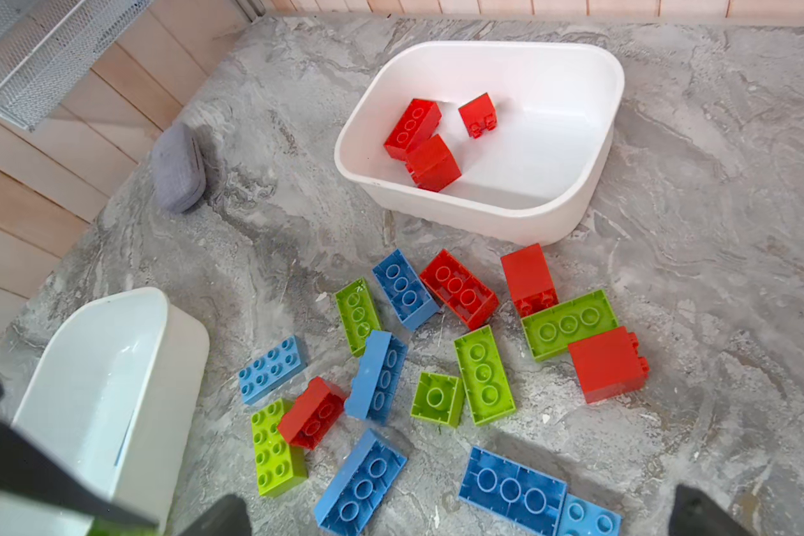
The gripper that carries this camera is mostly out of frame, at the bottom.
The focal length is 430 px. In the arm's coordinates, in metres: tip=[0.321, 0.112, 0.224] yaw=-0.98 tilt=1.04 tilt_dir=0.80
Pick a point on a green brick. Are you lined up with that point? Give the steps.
Green brick: pixel (480, 364)
Where the gripper would land if lowered vertically: (560, 532)
Offset right in the picture ≈ -0.048 m
Offset up in the picture ≈ 0.106 m
Picture right, in the arm's axes = (cos(yaw), sin(yaw)) = (cos(-0.98), sin(-0.98)) = (0.557, -0.830)
Picture up, in the arm's axes = (-sin(yaw), cos(yaw)) = (0.830, 0.557)
Move = offset right × picture right + offset up × picture up = -0.048 × (0.557, -0.830) + 0.106 × (0.830, 0.557) = (0.061, 0.099) m
Goal = tip + move = (0.321, 0.112) + (0.061, 0.099) = (0.382, 0.211) m
Distance to move = √(0.061² + 0.099²) = 0.116 m
Lined up (within 0.02 m)? 0.116 ≥ 0.02, so no
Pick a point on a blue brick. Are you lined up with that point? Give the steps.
Blue brick: pixel (365, 478)
Where the gripper would land if lowered vertically: (560, 532)
Offset right in the picture ≈ -0.131 m
Offset up in the picture ≈ 0.034 m
Picture right, in the arm's axes = (cos(yaw), sin(yaw)) = (cos(-0.98), sin(-0.98)) = (0.557, -0.830)
Picture up, in the arm's axes = (-sin(yaw), cos(yaw)) = (0.830, 0.557)
Move = offset right × picture right + offset up × picture up = -0.131 × (0.557, -0.830) + 0.034 × (0.830, 0.557) = (-0.045, 0.128) m
Goal = tip + move = (0.321, 0.112) + (-0.045, 0.128) = (0.276, 0.240) m
Distance to move = √((-0.045)² + 0.128²) = 0.136 m
Lined up (within 0.02 m)? 0.136 ≥ 0.02, so no
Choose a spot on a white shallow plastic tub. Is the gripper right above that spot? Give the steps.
White shallow plastic tub: pixel (518, 196)
Where the gripper would land if lowered vertically: (560, 532)
Offset right in the picture ≈ -0.007 m
Offset up in the picture ≈ 0.249 m
Picture right, in the arm's axes = (cos(yaw), sin(yaw)) = (cos(-0.98), sin(-0.98)) = (0.557, -0.830)
Picture up, in the arm's axes = (-sin(yaw), cos(yaw)) = (0.830, 0.557)
Move = offset right × picture right + offset up × picture up = -0.007 × (0.557, -0.830) + 0.249 × (0.830, 0.557) = (0.203, 0.145) m
Goal = tip + move = (0.321, 0.112) + (0.203, 0.145) = (0.524, 0.257) m
Distance to move = √(0.203² + 0.145²) = 0.249 m
Lined up (within 0.02 m)? 0.249 ≥ 0.02, so no
